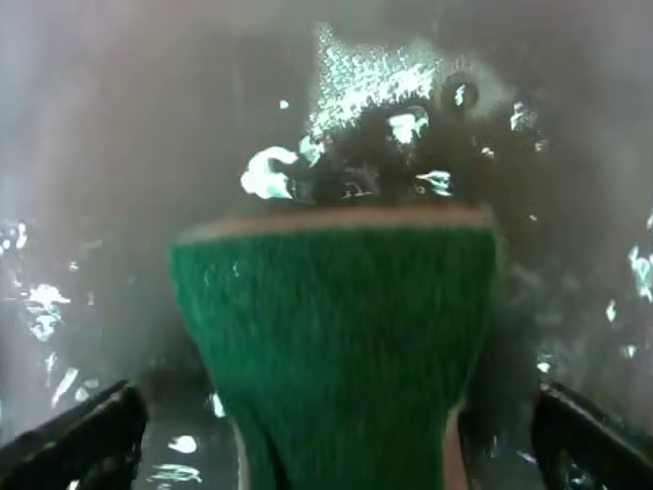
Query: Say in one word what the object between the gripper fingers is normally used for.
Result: Cleaning
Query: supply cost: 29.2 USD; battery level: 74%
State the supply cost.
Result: 29.2 USD
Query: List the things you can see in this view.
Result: A sponge, a wet shiny surface with suds, and two dark gripper fingers.
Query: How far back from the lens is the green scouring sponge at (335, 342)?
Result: about 8.9 centimeters
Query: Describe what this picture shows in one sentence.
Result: A green scouring sponge is positioned between two dark gripper fingers over a wet, shiny grey surface with some foam on it.
